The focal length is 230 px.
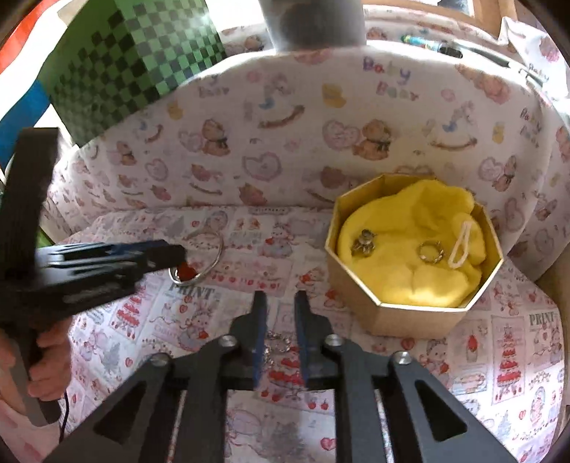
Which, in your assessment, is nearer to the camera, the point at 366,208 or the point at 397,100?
the point at 397,100

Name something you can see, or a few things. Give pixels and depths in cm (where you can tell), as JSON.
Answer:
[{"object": "green checkered board", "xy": [134, 57]}, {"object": "small silver trinket", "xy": [277, 344], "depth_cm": 13.9}, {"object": "charm", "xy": [186, 268]}, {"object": "padded wall", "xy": [300, 146], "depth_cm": 17.0}, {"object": "grey container", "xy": [314, 20]}, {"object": "gold octagonal box", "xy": [410, 318], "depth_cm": 9.8}]

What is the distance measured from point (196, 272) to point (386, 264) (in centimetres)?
16.0

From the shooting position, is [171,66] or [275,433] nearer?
[275,433]

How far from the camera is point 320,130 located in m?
0.155

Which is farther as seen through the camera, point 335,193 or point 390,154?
point 335,193

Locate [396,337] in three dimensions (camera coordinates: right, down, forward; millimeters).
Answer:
(71, 67, 119)

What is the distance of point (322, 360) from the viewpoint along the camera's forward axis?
7.0cm

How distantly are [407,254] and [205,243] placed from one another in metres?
0.183

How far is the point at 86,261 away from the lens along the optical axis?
9.6 cm

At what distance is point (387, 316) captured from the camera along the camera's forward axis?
0.103 metres

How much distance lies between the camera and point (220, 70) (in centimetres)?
13.3

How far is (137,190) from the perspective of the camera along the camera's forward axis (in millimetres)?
258

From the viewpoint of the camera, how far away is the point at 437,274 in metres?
0.118

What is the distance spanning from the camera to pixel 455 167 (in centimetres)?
13.5

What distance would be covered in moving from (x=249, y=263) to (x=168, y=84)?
0.167 metres

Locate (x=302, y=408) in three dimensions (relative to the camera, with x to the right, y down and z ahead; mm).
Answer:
(12, 107, 106)

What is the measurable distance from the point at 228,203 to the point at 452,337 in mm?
247
